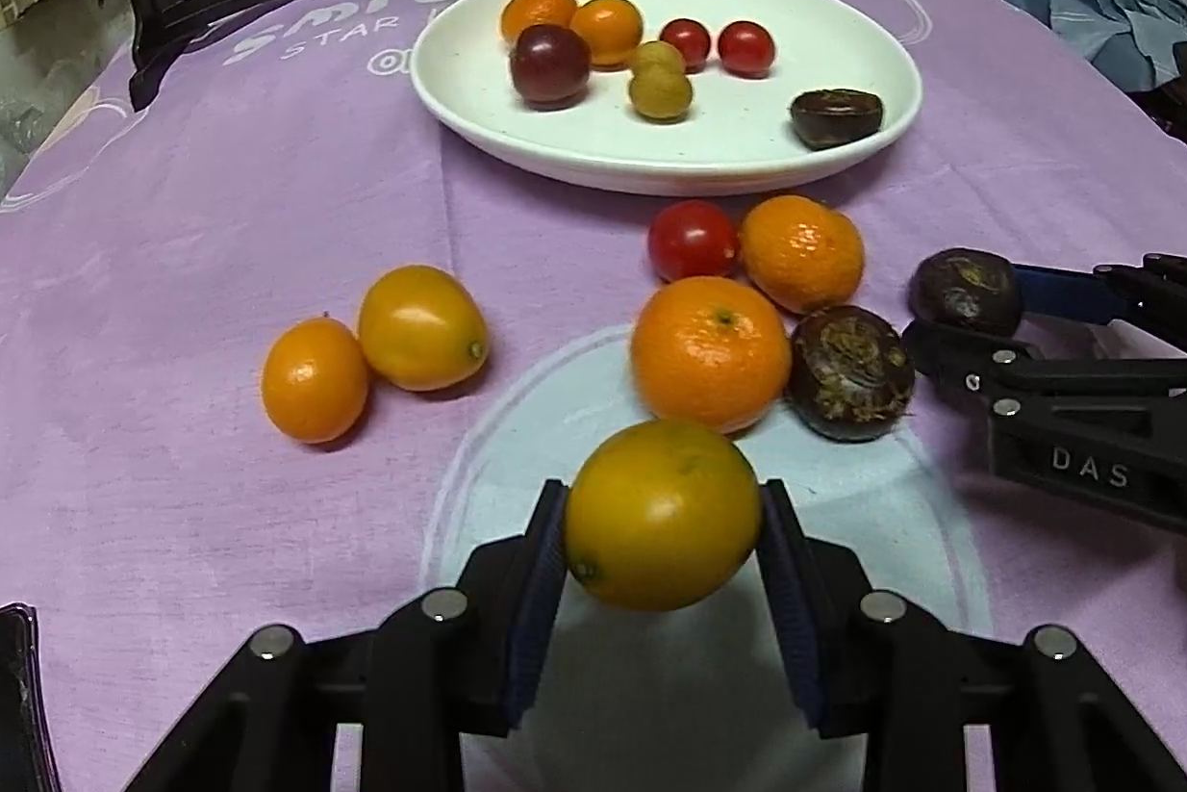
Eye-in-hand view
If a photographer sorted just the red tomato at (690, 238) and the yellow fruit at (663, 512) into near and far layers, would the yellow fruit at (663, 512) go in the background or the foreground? the foreground
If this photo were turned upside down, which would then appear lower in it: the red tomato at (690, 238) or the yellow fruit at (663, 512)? the red tomato
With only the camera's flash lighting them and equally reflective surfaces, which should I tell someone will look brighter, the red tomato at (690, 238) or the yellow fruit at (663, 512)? the yellow fruit
